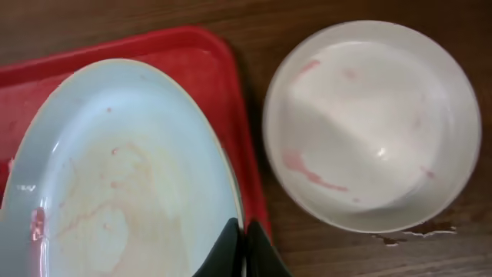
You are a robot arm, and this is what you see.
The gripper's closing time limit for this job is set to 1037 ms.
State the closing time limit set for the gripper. The gripper's closing time limit is 1037 ms.
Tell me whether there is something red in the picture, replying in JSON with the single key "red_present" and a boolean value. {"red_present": true}
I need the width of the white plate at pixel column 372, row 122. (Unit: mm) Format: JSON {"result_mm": 187}
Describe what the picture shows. Two whitish dishes with reddish marks are seen from above on a dark wooden surface, the left one over a flat red object, with dark gripper tips at the bottom edge.
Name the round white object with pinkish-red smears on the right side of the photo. It is a white plate or shallow bowl.
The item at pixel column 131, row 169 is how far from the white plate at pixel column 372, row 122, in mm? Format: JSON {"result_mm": 208}
